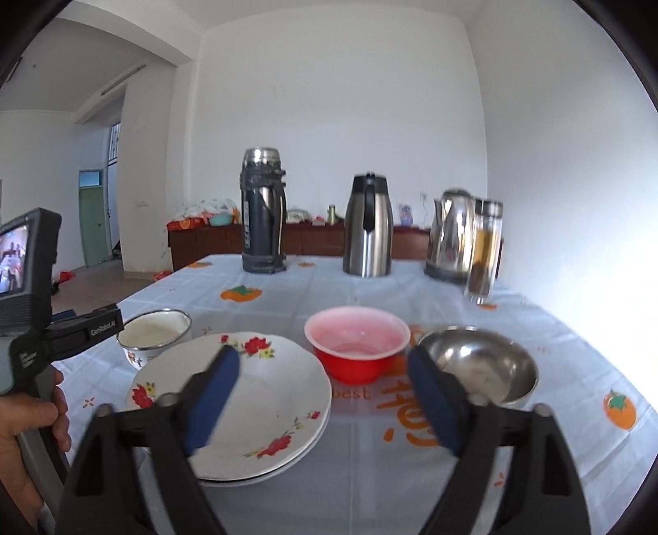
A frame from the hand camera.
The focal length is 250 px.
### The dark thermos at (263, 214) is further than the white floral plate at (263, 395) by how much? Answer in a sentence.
The dark thermos at (263, 214) is farther from the camera than the white floral plate at (263, 395) by 38 centimeters.

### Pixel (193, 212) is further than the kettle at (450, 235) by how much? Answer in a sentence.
Pixel (193, 212) is farther from the camera than the kettle at (450, 235) by 187 centimeters.

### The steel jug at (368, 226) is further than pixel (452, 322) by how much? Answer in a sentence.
The steel jug at (368, 226) is farther from the camera than pixel (452, 322) by 18 centimeters.

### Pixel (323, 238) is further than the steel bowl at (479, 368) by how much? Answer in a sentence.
Pixel (323, 238) is farther from the camera than the steel bowl at (479, 368) by 209 centimeters.

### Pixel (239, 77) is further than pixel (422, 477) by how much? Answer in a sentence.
Pixel (239, 77) is farther from the camera than pixel (422, 477) by 209 centimeters.

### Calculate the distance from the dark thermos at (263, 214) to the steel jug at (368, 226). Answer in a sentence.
Between the dark thermos at (263, 214) and the steel jug at (368, 226), the distance is 26 centimeters.

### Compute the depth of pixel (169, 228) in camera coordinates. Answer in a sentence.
The depth of pixel (169, 228) is 239 centimeters.

